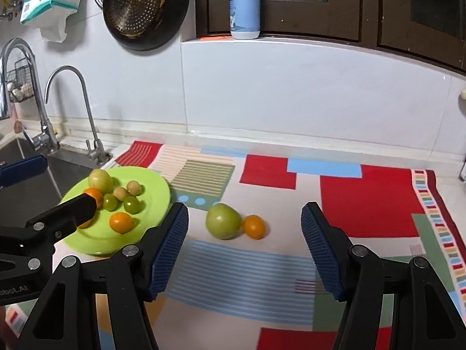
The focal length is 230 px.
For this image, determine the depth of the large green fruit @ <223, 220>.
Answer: 28.5 cm
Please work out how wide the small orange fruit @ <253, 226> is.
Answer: 3.7 cm
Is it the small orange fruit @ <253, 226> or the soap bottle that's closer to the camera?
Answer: The small orange fruit
